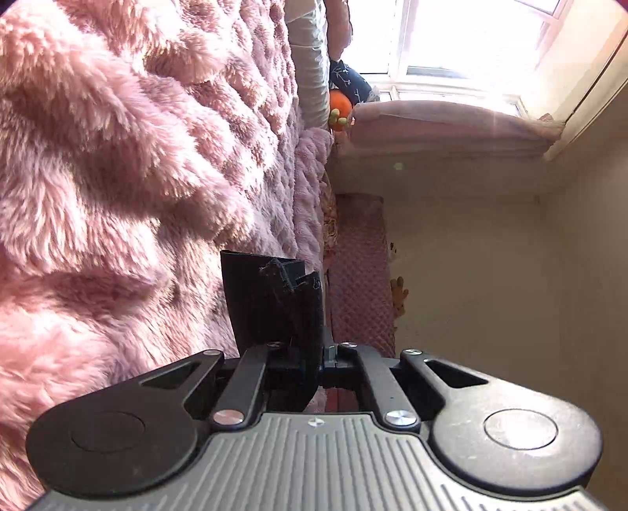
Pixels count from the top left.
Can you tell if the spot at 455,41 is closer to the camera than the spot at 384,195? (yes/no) Yes
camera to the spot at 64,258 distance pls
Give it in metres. 0.10
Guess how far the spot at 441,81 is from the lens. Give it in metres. 1.82
